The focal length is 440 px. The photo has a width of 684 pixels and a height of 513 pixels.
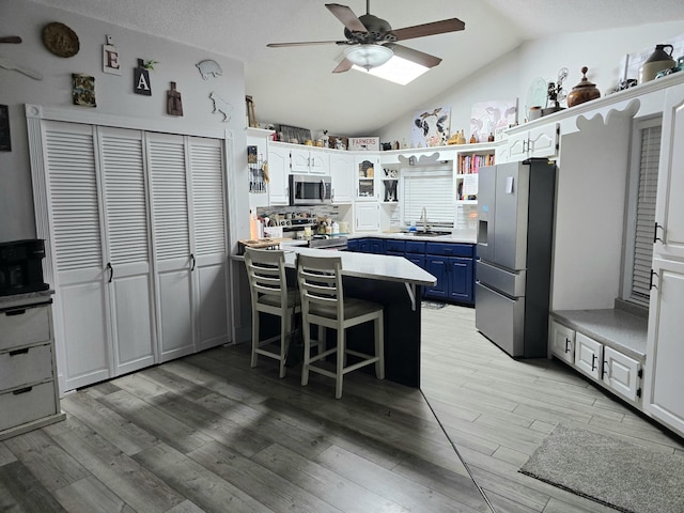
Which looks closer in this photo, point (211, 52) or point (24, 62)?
point (24, 62)

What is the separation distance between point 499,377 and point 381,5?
11.2ft

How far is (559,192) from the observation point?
11.9 feet

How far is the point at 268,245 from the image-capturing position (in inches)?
165

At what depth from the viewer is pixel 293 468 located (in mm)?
2301

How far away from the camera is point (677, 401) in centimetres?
244

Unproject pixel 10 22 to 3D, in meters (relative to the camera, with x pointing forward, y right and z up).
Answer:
(2.78, -2.11, 1.48)

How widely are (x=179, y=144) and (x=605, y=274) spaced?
12.4 ft

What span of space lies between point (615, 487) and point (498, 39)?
472 cm

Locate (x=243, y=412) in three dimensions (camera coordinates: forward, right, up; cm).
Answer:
(291, -66, -104)

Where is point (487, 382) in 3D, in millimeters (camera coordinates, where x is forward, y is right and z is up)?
(3359, 1119, -964)

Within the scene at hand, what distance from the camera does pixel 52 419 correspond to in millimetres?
2791

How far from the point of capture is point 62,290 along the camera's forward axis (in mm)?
3139

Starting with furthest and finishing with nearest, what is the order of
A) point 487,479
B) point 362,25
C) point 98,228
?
point 98,228 → point 362,25 → point 487,479

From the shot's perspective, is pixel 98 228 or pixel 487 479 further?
pixel 98 228

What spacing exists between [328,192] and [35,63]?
12.3 ft

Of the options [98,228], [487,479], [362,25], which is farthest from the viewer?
[98,228]

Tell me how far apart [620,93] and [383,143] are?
13.3ft

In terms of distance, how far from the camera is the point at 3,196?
9.24ft

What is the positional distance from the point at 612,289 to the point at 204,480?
3.50 metres

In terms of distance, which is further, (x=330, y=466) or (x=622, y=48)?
(x=622, y=48)

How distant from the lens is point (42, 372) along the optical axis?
2.75 meters

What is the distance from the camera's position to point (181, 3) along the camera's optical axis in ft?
10.6
